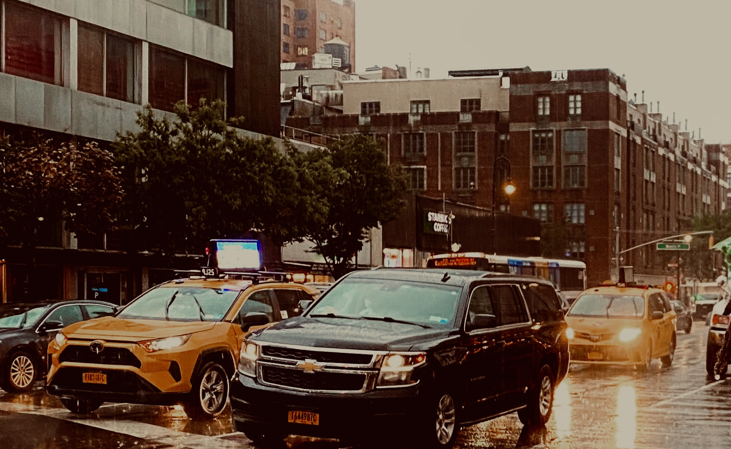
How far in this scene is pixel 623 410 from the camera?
15.6 m

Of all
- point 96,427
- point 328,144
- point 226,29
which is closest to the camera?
point 96,427

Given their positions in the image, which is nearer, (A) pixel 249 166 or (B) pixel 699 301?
(A) pixel 249 166

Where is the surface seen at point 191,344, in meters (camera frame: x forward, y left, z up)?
(13.77, 2.06, -1.42)

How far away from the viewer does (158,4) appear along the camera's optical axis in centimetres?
3959

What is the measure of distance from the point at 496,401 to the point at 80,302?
31.8ft

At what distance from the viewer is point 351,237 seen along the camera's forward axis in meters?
48.7

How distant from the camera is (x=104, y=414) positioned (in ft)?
46.9

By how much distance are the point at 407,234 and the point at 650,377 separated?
4199 cm

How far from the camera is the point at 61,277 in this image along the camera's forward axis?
3541 centimetres

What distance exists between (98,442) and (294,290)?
515cm

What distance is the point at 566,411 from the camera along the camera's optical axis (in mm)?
15453

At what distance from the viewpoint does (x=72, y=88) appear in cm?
3519

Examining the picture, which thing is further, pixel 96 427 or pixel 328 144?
pixel 328 144

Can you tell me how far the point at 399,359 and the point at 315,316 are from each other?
1.72 meters

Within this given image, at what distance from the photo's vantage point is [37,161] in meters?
25.8

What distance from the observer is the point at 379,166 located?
4909 centimetres

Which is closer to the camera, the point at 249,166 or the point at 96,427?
the point at 96,427

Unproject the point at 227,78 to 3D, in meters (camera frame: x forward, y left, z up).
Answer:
(43.59, 5.16, 5.46)

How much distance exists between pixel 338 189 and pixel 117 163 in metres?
16.4

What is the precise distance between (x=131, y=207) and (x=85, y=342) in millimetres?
17657

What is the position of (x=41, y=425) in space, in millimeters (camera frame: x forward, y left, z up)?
(13117, 3660, -2270)

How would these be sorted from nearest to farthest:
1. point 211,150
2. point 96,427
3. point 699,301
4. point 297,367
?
point 297,367 < point 96,427 < point 211,150 < point 699,301
